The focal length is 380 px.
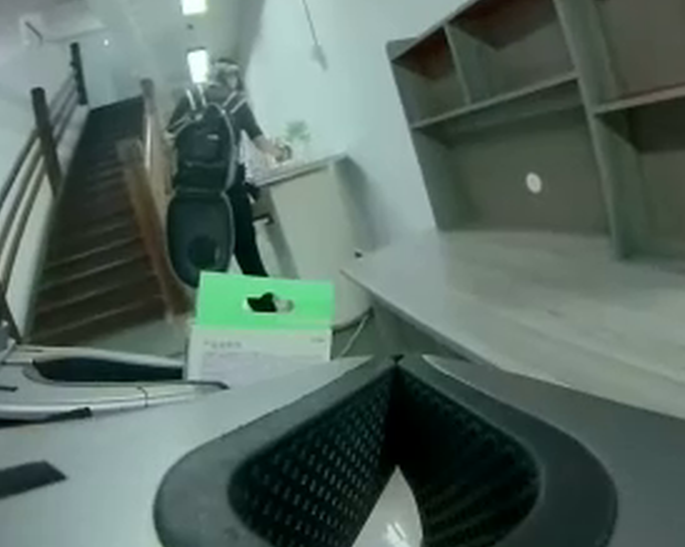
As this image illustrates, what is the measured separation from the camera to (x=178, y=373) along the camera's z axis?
0.197 meters

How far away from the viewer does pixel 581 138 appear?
0.633 m

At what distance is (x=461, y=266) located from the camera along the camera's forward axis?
822 millimetres

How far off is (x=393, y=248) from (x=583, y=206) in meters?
0.566

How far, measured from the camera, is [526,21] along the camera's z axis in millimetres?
602

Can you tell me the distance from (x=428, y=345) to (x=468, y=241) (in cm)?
35.7

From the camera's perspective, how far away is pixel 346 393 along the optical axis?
10.0 centimetres

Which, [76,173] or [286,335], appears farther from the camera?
[76,173]

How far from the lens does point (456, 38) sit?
689mm

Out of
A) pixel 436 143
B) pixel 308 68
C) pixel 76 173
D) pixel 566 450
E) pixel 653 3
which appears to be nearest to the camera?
pixel 566 450

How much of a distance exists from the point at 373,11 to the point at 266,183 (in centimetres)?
81.4

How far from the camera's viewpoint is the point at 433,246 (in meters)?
1.016

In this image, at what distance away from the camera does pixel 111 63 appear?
4.338 m

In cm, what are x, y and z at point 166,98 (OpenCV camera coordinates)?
(-190.7, -170.4, 357.0)

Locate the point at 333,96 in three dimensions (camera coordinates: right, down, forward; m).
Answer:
(-0.066, -0.865, 1.736)

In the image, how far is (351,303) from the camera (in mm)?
1701

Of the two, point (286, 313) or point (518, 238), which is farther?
point (518, 238)

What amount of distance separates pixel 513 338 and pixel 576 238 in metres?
0.358

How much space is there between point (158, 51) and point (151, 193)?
77.10 inches

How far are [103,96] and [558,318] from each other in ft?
19.109

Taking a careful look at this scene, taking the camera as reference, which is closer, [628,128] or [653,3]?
[653,3]

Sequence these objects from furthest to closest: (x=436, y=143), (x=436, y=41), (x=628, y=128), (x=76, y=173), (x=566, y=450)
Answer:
(x=76, y=173)
(x=436, y=143)
(x=436, y=41)
(x=628, y=128)
(x=566, y=450)

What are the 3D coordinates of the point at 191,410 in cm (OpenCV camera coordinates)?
(-3.4, 3.2, 8.7)
